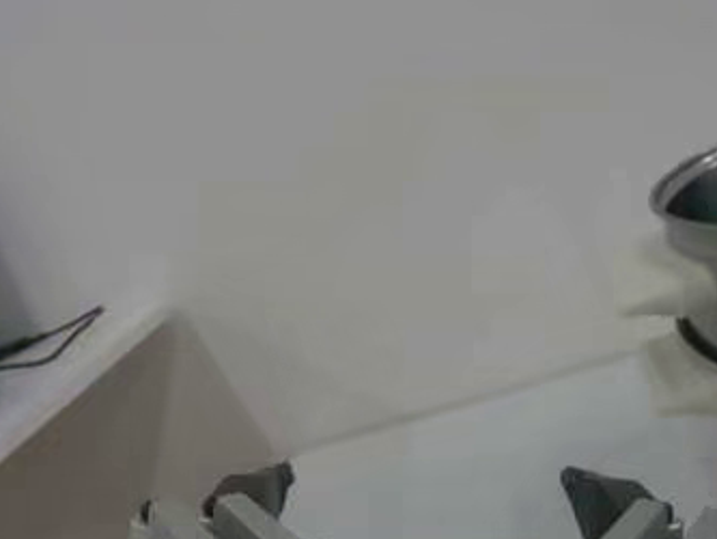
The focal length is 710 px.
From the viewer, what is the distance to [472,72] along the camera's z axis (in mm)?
663

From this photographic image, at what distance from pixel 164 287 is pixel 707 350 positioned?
1.861 ft

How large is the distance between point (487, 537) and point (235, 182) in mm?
417

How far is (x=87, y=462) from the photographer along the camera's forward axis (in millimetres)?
828

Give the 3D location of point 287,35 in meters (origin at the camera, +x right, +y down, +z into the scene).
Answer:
(-0.066, -0.219, 0.684)

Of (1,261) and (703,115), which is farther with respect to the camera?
(1,261)

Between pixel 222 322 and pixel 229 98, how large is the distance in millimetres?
230

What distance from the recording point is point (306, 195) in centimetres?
71.7

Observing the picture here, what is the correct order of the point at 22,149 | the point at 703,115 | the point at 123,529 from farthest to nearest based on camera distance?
the point at 123,529
the point at 22,149
the point at 703,115

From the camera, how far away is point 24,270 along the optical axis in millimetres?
786

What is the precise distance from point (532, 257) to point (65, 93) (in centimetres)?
49.4

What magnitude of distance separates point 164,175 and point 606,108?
437 mm

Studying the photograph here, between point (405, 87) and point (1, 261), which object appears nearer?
point (405, 87)

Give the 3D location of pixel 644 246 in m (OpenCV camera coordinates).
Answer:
(0.159, -0.013, 0.384)

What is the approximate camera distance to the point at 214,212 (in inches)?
29.00

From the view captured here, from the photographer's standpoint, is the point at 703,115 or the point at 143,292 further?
the point at 143,292

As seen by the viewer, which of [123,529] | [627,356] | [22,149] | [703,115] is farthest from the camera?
[123,529]

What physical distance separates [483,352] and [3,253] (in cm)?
52.4

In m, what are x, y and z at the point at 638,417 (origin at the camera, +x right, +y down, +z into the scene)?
(0.242, 0.127, 0.590)

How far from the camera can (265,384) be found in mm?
772

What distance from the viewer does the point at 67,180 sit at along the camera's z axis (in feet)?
2.477

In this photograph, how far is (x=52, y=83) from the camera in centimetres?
73.4

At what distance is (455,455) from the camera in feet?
2.123
